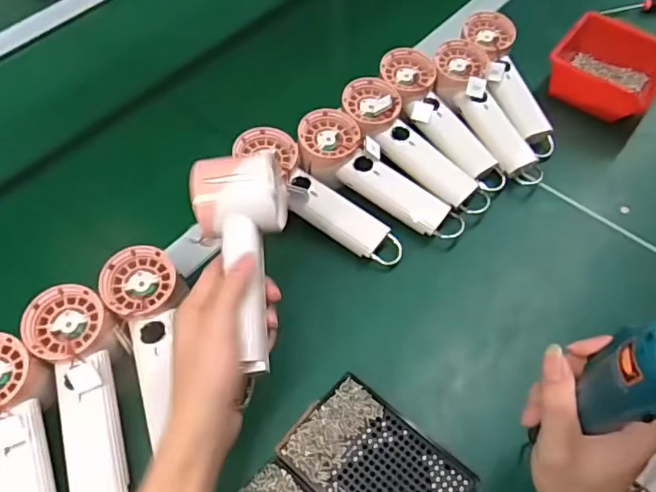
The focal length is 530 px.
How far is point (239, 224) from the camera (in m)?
0.385
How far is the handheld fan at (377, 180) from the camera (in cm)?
55.0
